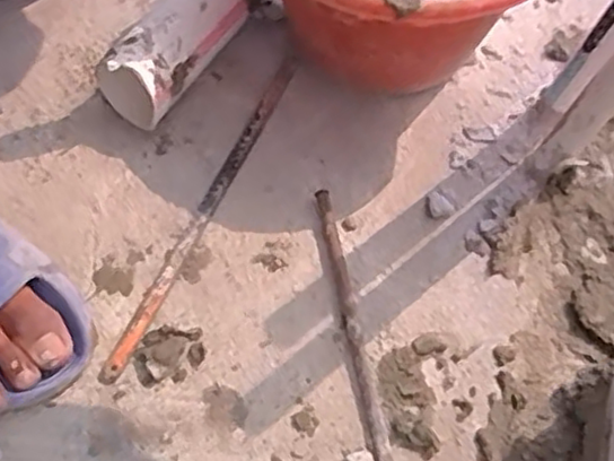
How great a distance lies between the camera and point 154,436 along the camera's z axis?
458 millimetres

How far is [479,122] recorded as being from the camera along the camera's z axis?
2.043 feet

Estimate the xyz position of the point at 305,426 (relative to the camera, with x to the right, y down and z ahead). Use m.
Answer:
(-0.001, 0.125, 0.475)

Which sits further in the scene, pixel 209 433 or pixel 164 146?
pixel 164 146

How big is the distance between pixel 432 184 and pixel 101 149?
25.6 cm

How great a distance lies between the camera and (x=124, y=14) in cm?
64.0

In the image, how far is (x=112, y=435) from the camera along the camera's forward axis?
0.456m

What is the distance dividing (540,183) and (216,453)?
1.052 feet

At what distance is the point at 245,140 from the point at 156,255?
0.121m

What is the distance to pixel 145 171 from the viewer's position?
22.08 inches

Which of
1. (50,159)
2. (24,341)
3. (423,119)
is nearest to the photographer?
(24,341)

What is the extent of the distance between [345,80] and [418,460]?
307 millimetres

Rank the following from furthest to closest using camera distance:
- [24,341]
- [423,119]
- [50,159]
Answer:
[423,119] → [50,159] → [24,341]

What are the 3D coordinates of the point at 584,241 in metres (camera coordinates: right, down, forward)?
(0.204, 0.008, 0.570)

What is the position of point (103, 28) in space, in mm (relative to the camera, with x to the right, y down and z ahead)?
(-173, -171, 630)

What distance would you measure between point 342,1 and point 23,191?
0.266 m

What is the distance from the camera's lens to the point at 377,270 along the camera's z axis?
539 millimetres

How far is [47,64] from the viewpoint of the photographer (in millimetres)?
601

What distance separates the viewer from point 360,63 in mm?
569

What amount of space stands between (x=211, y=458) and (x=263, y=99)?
287 mm

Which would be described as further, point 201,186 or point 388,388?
point 201,186

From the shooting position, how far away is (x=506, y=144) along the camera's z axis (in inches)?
24.04
